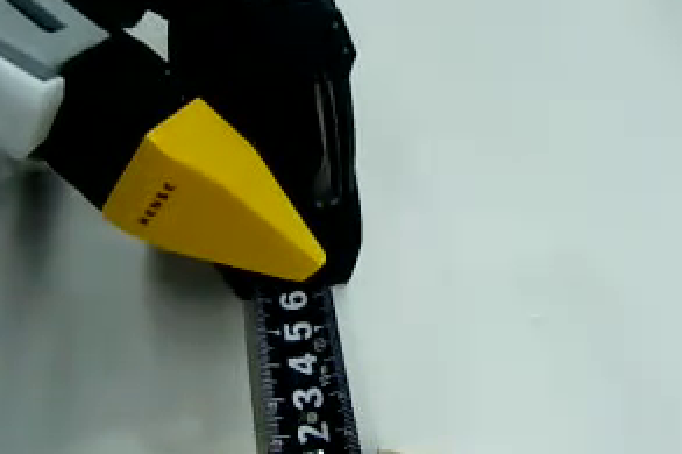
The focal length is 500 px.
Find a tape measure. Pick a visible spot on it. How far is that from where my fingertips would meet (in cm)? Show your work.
Where the fingertips would meet: at (322, 449), depth ≈ 12.5 cm
Tape measure: at (301, 387), depth ≈ 12.1 cm
Ahead = object depth - fingertip depth = 12.1 - 12.5 = -0.4 cm
Right of the fingertips ≈ -0.6 cm
Down from the fingertips ≈ -2.0 cm
Total distance = √(ahead² + right² + down²) = √((-0.4)² + (-0.6)² + (-2.0)²) = 2.1 cm
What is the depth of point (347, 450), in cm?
11.2
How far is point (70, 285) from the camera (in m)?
0.160
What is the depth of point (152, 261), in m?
0.164
